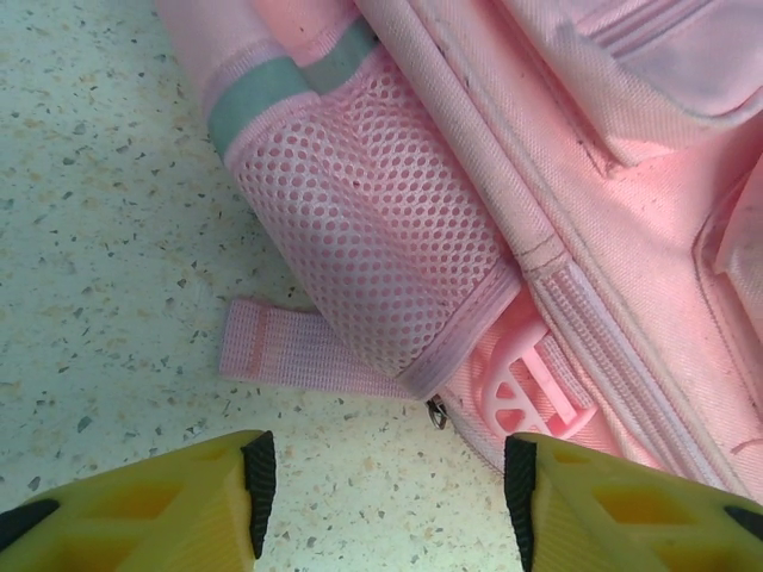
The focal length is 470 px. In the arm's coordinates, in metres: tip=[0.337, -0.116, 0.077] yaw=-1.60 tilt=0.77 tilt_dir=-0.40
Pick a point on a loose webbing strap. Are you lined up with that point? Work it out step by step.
Loose webbing strap: at (287, 350)
Where the gripper would land, going straight down: (323, 431)
Offset right in the image: about -0.013 m
Offset up in the image: about 0.027 m
Image right, in the arm's axes = (cos(yaw), sin(yaw)) = (cos(-1.60), sin(-1.60)) = (-0.029, -1.000)
Image up, in the arm's axes = (-sin(yaw), cos(yaw)) = (1.000, -0.029)
Move = offset right * image right + offset up * image up = -0.013 * (-0.029, -1.000) + 0.027 * (1.000, -0.029) = (0.027, 0.012) m
New position = tip + move = (0.337, -0.116) + (0.027, 0.012) = (0.364, -0.104) m
Distance to move = sqrt(0.027^2 + 0.012^2) = 0.030 m
Lined up (within 0.02 m)? 0.030 >= 0.02, so no
